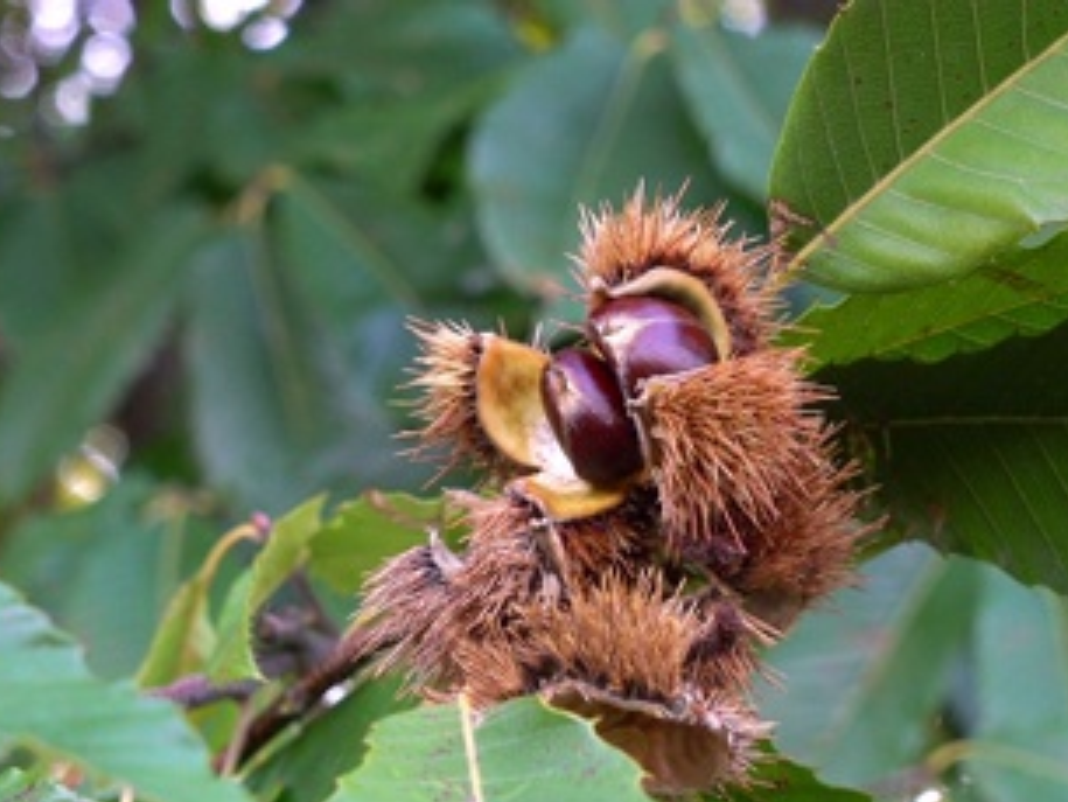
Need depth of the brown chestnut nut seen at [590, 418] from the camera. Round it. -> Approximately 49 centimetres.
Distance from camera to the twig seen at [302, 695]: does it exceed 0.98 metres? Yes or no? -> no
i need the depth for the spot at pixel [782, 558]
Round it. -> 49 centimetres from the camera.
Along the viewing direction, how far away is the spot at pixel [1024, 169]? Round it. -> I'd estimate 49 centimetres.
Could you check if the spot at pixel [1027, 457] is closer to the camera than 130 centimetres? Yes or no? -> yes
